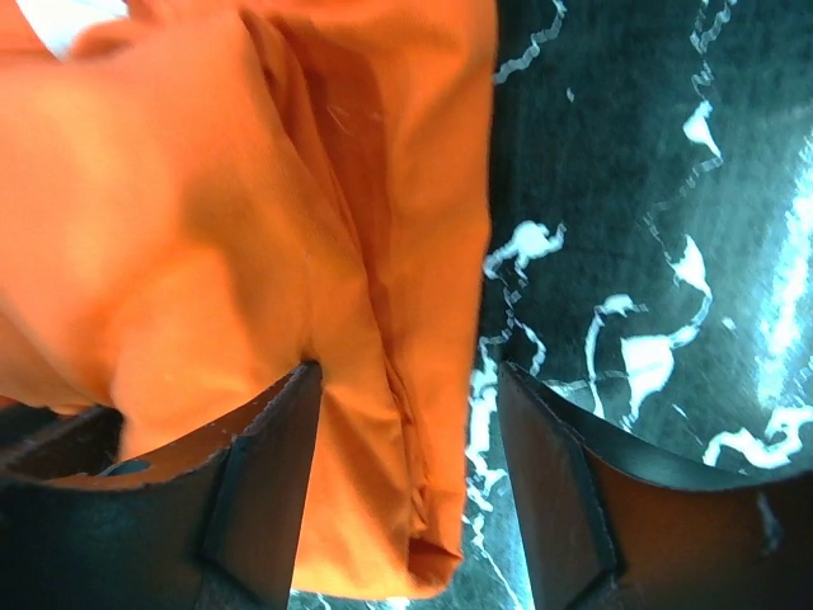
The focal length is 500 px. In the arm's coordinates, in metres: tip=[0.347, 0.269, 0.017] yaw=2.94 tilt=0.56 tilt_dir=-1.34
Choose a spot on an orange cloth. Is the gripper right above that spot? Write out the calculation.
Orange cloth: pixel (244, 183)
Going straight down, the gripper lands at: (405, 375)
Offset right in the picture ≈ -0.034 m
Offset up in the picture ≈ 0.057 m
Picture right, in the arm's axes = (cos(yaw), sin(yaw)) = (cos(2.94), sin(2.94)) = (-0.980, 0.200)
Picture up, in the arm's axes = (-sin(yaw), cos(yaw)) = (-0.200, -0.980)
Move = offset right × picture right + offset up × picture up = -0.034 × (-0.980, 0.200) + 0.057 × (-0.200, -0.980) = (0.022, -0.063) m
Goal = tip + move = (0.347, 0.269) + (0.022, -0.063) = (0.369, 0.206) m
Distance to move = √(0.022² + (-0.063)²) = 0.067 m
Lined up (within 0.02 m)? 0.067 ≥ 0.02, so no
